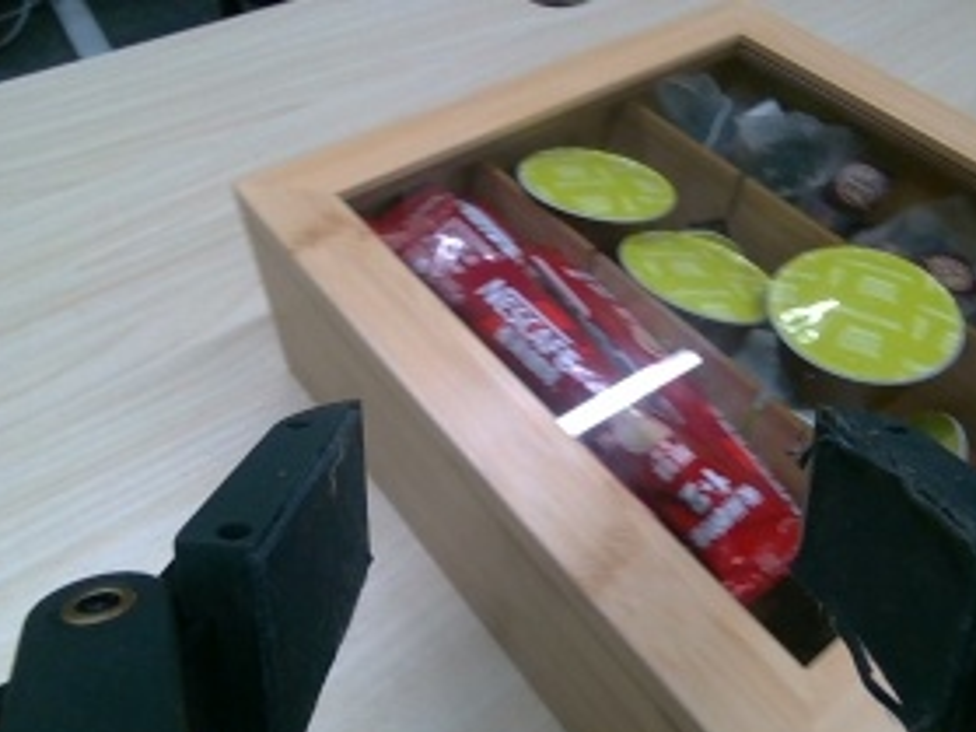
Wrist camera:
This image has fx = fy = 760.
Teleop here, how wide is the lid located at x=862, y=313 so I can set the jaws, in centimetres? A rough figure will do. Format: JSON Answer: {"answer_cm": 5}
